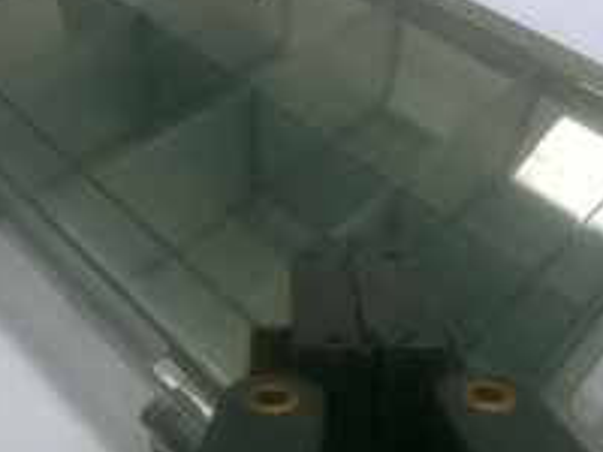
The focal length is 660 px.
Guess how far the point at 330,393 is from the lens. Answer in cm. Number only.
Answer:
7.7
From the camera's point of view, is the point at 580,290 more than 20 centimeters away?
Answer:
No.
Could you estimate how far the point at 315,206 is from the camera in cm? Number only.
Answer:
18.6
distance camera the point at 203,450
Answer in cm. Number only.
Answer:
6.1
In three-dimensional space, how far apart are the point at 203,450 and the point at 580,290 in cm? Number only.
Answer:
9.7
